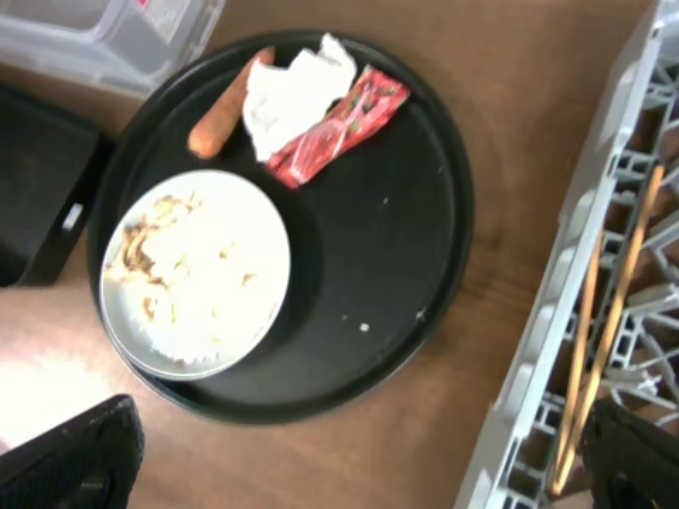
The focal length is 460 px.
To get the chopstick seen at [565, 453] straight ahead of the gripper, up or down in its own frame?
Shift down.
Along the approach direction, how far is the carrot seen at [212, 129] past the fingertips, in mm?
369 mm more.
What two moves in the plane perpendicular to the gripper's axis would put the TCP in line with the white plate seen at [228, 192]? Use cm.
It's 12.1 cm left and 5.6 cm down.
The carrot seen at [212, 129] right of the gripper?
no
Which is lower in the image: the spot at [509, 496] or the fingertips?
The spot at [509, 496] is lower in the image.
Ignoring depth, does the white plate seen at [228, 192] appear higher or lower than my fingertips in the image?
The white plate seen at [228, 192] is higher in the image.
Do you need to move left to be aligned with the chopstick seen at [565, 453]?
no
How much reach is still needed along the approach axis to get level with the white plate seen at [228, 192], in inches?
That'd be 13.5 in.
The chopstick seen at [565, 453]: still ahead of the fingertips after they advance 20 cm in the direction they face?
no
